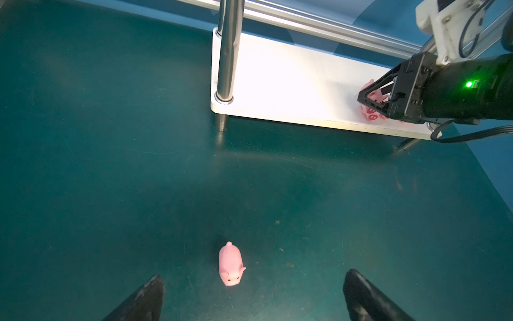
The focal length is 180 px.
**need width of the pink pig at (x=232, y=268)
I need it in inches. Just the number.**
1.1

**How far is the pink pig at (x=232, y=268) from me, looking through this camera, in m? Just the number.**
0.224

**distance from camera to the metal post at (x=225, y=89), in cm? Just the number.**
25.8

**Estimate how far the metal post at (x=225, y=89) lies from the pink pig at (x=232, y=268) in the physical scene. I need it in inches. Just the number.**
8.9

